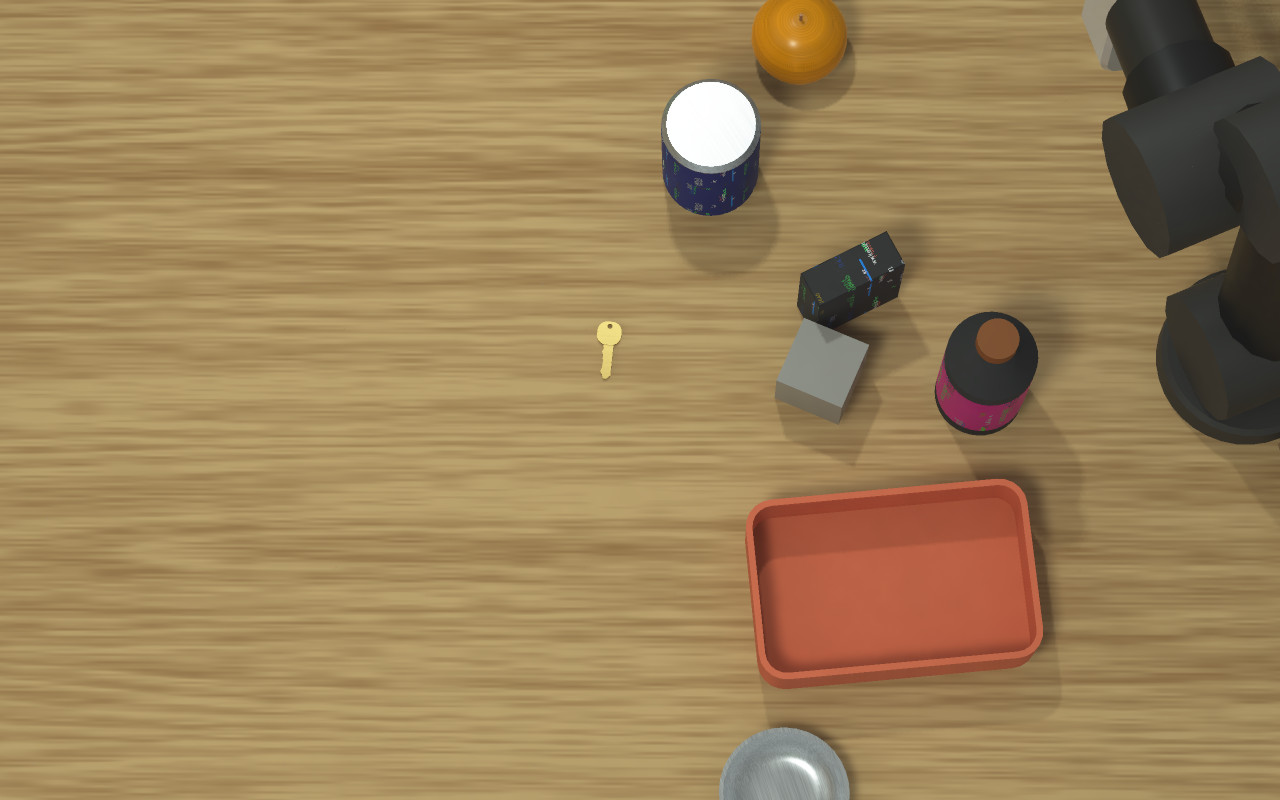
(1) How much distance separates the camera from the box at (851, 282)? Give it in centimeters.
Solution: 222
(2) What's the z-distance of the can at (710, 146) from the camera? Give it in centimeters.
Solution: 222
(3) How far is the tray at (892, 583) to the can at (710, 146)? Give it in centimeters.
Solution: 35
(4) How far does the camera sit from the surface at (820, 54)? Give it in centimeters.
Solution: 229
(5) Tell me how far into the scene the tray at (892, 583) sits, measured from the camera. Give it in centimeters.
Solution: 225
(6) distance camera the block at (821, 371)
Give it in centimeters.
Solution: 224
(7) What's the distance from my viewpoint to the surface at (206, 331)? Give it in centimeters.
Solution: 231
